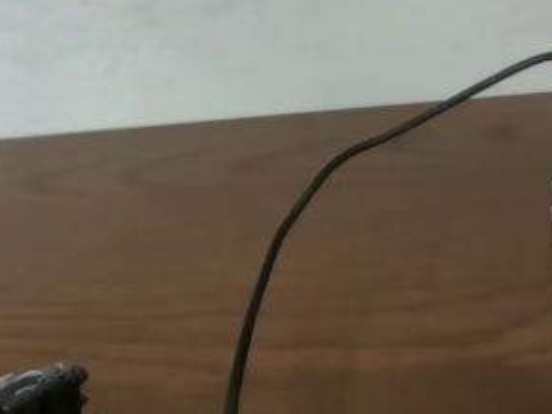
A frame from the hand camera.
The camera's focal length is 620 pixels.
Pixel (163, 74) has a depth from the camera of 24.8 in.
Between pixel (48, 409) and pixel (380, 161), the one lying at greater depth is pixel (380, 161).
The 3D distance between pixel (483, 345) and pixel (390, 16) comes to 13.9 in.
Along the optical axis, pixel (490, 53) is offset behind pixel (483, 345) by 9.8 in.
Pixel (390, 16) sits 22.2 in from the camera.
